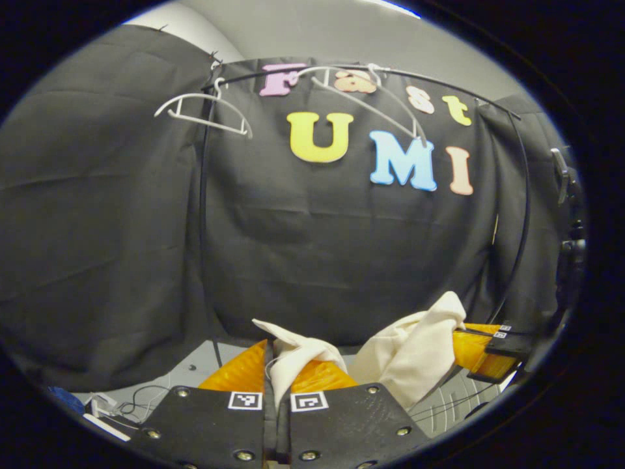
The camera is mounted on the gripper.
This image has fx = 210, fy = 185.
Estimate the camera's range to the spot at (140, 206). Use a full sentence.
The camera sees the spot at (140, 206) at a depth of 62.6cm.

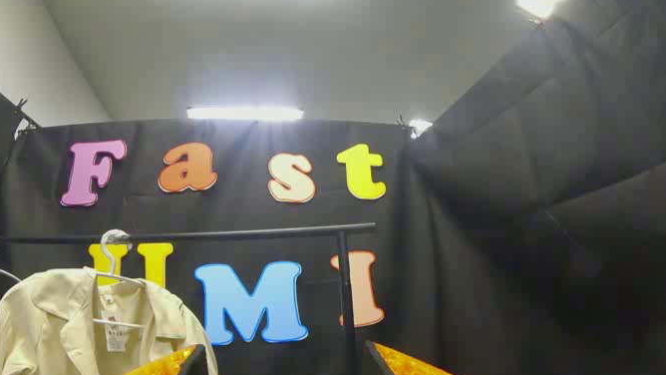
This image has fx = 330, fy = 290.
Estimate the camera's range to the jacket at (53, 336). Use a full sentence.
The camera sees the jacket at (53, 336) at a depth of 30.1cm.

